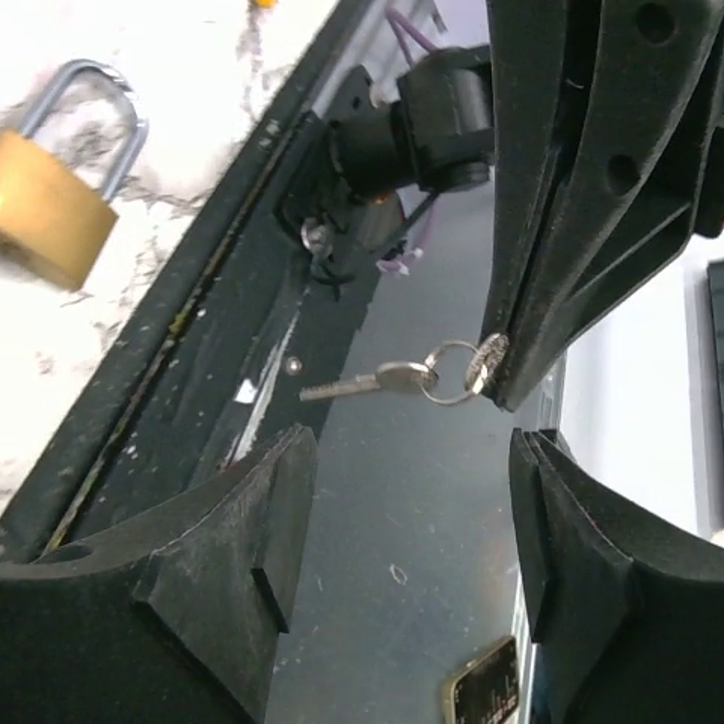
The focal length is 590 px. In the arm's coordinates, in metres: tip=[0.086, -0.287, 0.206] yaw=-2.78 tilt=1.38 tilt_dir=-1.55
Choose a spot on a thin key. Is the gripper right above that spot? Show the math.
Thin key: pixel (414, 380)
Spot straight below the gripper: (12, 487)
Offset right in the picture ≈ 0.012 m
Offset up in the picture ≈ 0.021 m
Picture right, in the arm's axes = (cos(yaw), sin(yaw)) = (cos(-2.78), sin(-2.78)) = (-0.935, -0.354)
Picture up, in the arm's axes = (-sin(yaw), cos(yaw)) = (0.354, -0.935)
Move = offset right × picture right + offset up × picture up = 0.012 × (-0.935, -0.354) + 0.021 × (0.354, -0.935) = (-0.004, -0.024) m
Target = tip + move = (0.086, -0.287) + (-0.004, -0.024) = (0.082, -0.311) m
Distance to move = √((-0.004)² + (-0.024)²) = 0.024 m
Lined up (within 0.02 m)? 0.024 ≥ 0.02, so no
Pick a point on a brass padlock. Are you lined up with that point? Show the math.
Brass padlock: pixel (18, 199)
Spot straight below the gripper: (12, 487)
Offset right in the picture ≈ -0.030 m
Offset up in the picture ≈ 0.113 m
Picture right, in the arm's axes = (cos(yaw), sin(yaw)) = (cos(-2.78), sin(-2.78)) = (-0.935, -0.354)
Picture up, in the arm's axes = (-sin(yaw), cos(yaw)) = (0.354, -0.935)
Move = offset right × picture right + offset up × picture up = -0.030 × (-0.935, -0.354) + 0.113 × (0.354, -0.935) = (0.068, -0.095) m
Target = tip + move = (0.086, -0.287) + (0.068, -0.095) = (0.154, -0.382) m
Distance to move = √(0.068² + (-0.095)²) = 0.117 m
Lined up (within 0.02 m)? 0.117 ≥ 0.02, so no
